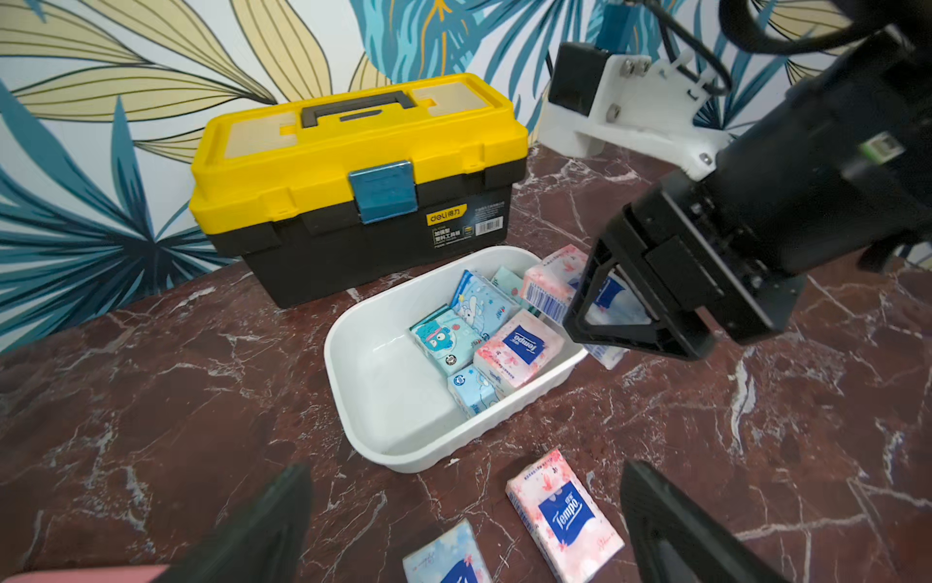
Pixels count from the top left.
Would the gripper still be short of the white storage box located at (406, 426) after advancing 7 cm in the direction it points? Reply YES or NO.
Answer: YES
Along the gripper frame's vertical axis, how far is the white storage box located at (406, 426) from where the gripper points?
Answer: down by 16.7 cm
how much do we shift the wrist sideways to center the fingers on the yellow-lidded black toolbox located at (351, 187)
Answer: left by 11.8 cm
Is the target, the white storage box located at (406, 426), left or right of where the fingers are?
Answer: left
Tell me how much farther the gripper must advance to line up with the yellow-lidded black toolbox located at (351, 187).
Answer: approximately 28.4 cm
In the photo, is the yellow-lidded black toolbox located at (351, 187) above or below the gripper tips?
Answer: above
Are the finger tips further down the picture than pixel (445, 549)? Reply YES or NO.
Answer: NO
